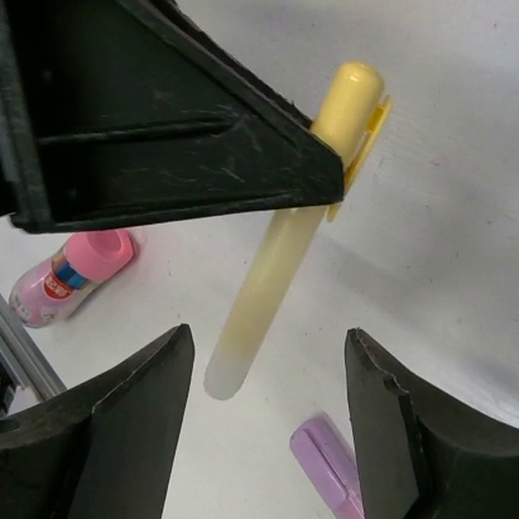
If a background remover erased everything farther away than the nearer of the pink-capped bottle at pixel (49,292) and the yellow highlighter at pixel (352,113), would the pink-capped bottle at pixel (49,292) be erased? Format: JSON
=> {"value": "yes"}
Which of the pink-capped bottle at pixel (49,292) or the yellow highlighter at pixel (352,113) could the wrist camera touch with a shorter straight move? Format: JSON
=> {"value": "the yellow highlighter"}
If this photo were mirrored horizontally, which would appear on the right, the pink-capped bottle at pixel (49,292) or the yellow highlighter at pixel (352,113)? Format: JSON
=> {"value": "the pink-capped bottle"}
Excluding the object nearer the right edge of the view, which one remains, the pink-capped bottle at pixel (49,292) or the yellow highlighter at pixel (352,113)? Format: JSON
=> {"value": "the pink-capped bottle"}
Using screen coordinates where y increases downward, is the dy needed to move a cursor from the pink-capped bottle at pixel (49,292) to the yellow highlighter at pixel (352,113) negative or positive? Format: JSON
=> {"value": "negative"}
